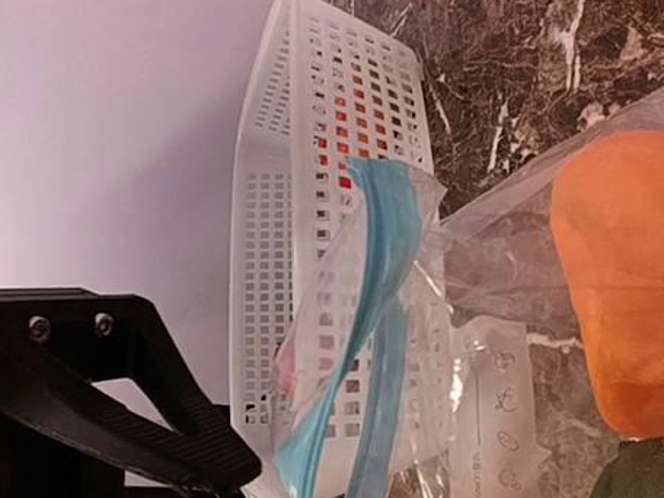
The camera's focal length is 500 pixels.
Q1. Out of the surface at (204, 462) and the surface at (217, 115), which is closer in?
A1. The surface at (204, 462) is closest.

Q2. Estimate the real-world distance between the surface at (217, 115) and the surface at (546, 389). [centimeters]
A2. I'd say 58.3 centimeters.

Q3. Tell me the distance from the viewpoint to the surface at (546, 389). [centimeters]
A3. Somewhere near 20.1 centimeters.

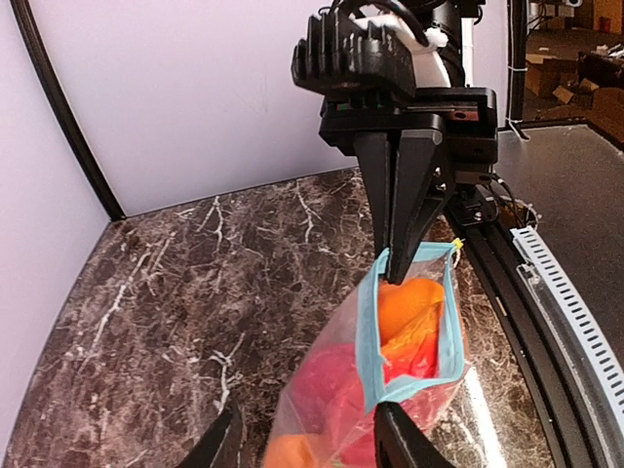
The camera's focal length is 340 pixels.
Q4. Out of the surface at (186, 267) and the surface at (263, 191), which is closer in?
A4. The surface at (186, 267) is closest.

Q5. Estimate the real-world distance between the surface at (542, 178) and the surface at (512, 77). [centimeters]
A5. I'd say 25.9 centimeters.

Q6. Tell me the distance from the viewpoint to the surface at (512, 77). [centimeters]
A6. Somewhere near 58.8 centimeters.

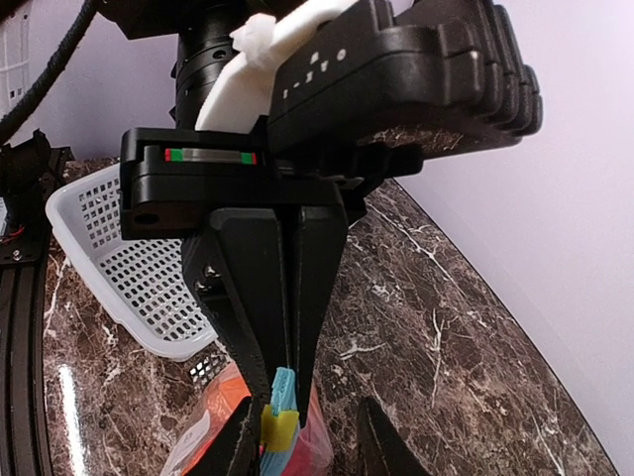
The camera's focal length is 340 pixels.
Q7. Out of the surface at (215, 150) and the surface at (185, 15), which is closer in?
A7. The surface at (215, 150) is closest.

Q8. Estimate the real-world distance between the surface at (306, 348) and the surface at (185, 15). [centimeters]
A8. I'd say 16.9 centimeters.

Q9. Tell me the distance from the viewpoint to the surface at (490, 363). [centimeters]
A9. Somewhere near 44.5 centimeters.

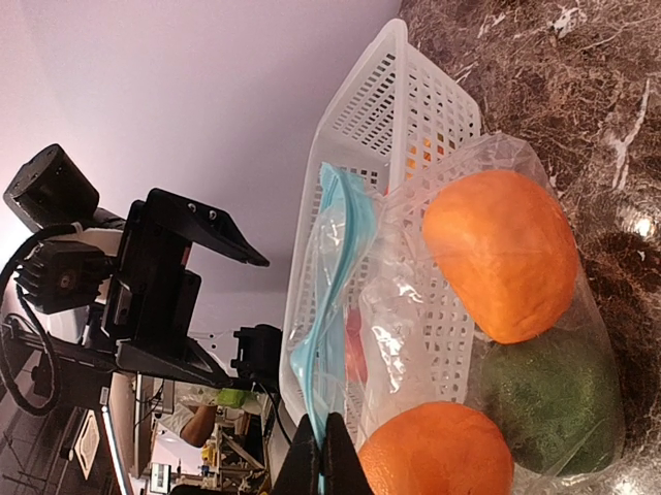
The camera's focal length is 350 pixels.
Q10. Out of the surface at (237, 63) and the surface at (269, 442), which is closer in?
A10. The surface at (237, 63) is closest.

Q11. Estimate the real-world distance between the surface at (269, 442) and the surface at (259, 257). [centimeters]
A11. I'd say 86.3 centimeters.

Q12. Tell me the distance from the viewpoint to the surface at (465, 239). [centimeters]
A12. Somewhere near 14.2 centimeters.

